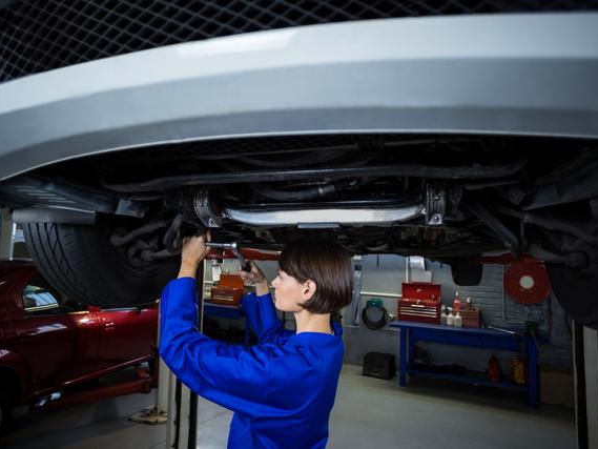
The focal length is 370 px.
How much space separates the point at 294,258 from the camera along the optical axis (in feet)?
3.68

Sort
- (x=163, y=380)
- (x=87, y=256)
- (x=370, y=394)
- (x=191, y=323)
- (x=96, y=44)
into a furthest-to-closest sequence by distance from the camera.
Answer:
(x=370, y=394) > (x=163, y=380) > (x=87, y=256) > (x=191, y=323) > (x=96, y=44)

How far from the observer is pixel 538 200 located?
2.88 feet

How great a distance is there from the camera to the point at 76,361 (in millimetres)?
2922

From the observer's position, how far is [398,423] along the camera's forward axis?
11.2 ft

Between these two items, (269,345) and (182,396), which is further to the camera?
(182,396)

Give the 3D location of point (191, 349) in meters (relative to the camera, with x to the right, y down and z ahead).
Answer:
(-0.26, 0.31, 0.92)

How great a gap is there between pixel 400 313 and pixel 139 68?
477 cm

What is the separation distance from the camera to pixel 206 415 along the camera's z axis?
11.4ft

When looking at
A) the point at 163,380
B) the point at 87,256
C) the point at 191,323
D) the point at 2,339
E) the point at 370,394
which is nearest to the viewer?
the point at 191,323

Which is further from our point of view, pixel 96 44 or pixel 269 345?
pixel 269 345

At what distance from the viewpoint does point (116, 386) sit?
3251mm

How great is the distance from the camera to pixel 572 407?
155 inches

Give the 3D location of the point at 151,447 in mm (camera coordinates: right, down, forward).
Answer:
(-1081, 1636, 2751)

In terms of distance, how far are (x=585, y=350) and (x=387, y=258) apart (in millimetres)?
3478

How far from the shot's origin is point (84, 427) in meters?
2.99

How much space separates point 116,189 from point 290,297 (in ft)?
1.83

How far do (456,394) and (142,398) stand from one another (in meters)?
3.42

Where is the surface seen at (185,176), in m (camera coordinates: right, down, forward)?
(-0.28, -0.12, 0.91)

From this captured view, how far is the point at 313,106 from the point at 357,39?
85mm

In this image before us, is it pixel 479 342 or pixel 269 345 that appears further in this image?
pixel 479 342

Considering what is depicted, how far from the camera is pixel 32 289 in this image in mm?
2803

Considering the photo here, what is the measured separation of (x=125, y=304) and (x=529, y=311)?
493 centimetres
